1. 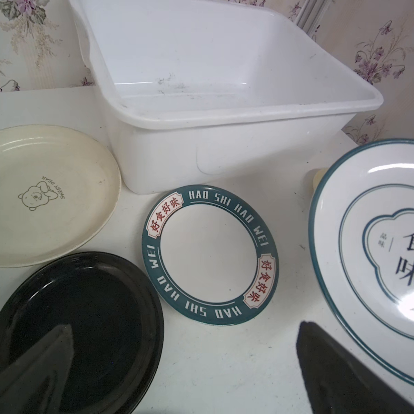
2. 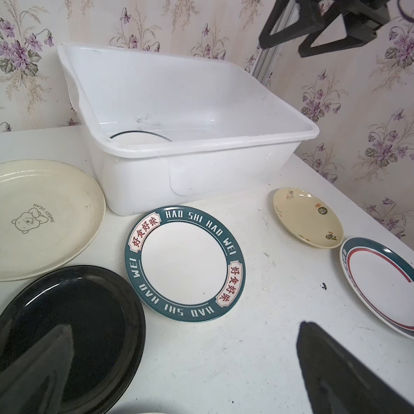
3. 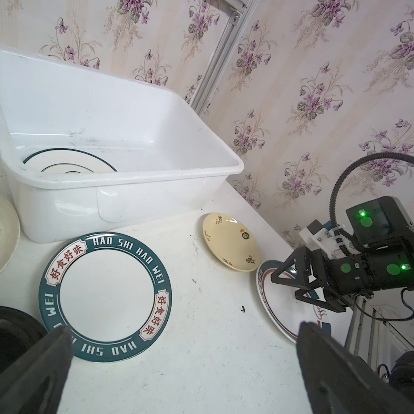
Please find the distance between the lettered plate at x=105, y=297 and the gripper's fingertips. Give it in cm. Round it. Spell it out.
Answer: Twenty-seven centimetres
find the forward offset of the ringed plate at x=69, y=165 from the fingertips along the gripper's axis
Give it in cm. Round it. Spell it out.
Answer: Thirty-eight centimetres
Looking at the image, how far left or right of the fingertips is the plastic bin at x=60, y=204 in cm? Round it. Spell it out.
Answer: Left by fifteen centimetres
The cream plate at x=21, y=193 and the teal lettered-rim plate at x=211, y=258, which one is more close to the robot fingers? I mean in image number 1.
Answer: The teal lettered-rim plate
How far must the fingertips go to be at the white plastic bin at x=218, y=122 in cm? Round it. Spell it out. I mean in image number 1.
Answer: Twenty centimetres
